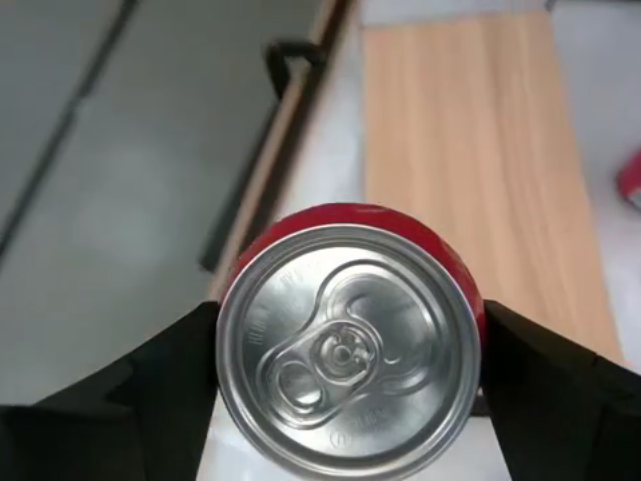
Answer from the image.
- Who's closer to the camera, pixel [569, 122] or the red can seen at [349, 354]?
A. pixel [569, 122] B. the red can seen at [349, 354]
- B
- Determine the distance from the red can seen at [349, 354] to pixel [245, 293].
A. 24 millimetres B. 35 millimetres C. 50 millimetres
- A
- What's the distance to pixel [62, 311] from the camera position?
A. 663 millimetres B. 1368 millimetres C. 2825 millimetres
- B
